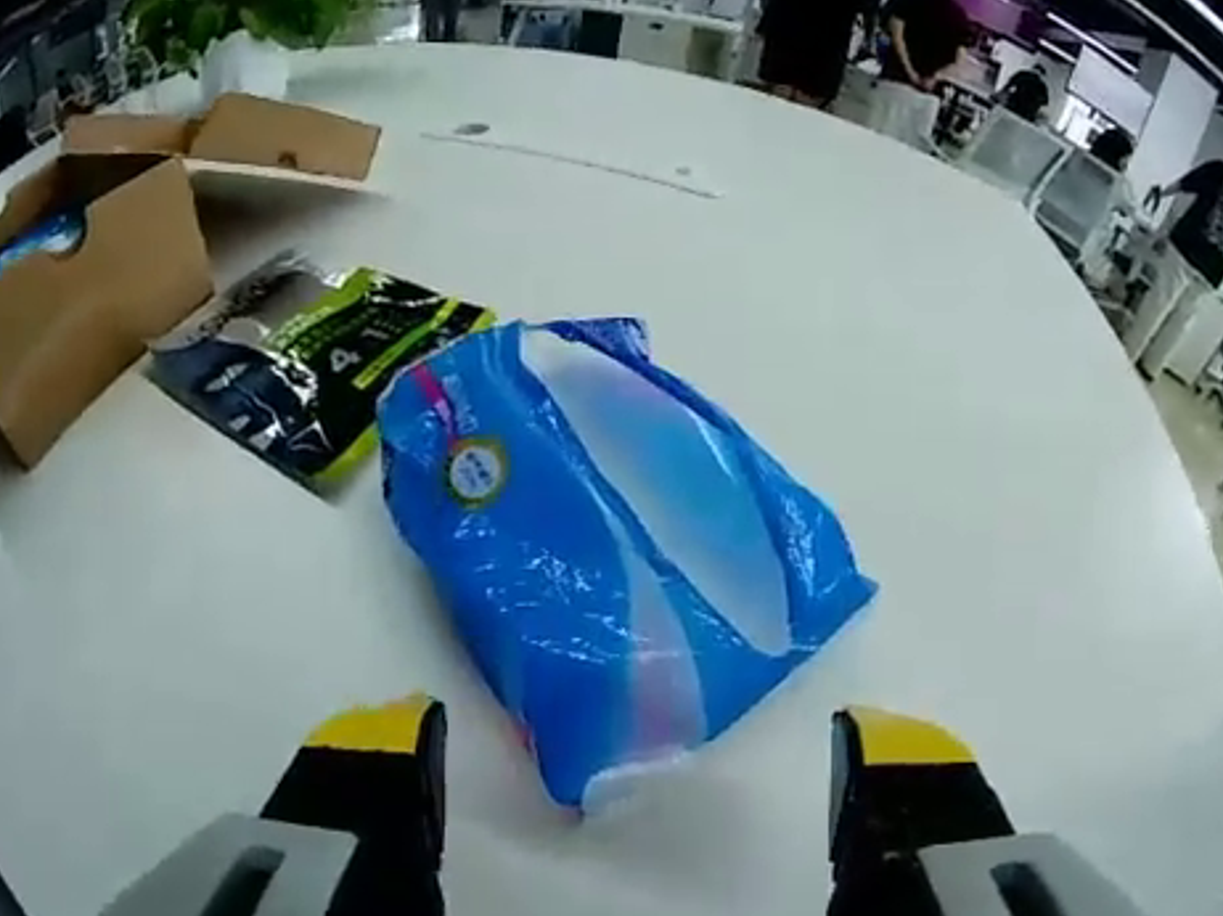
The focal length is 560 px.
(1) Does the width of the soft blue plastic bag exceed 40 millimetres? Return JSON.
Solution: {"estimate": true}
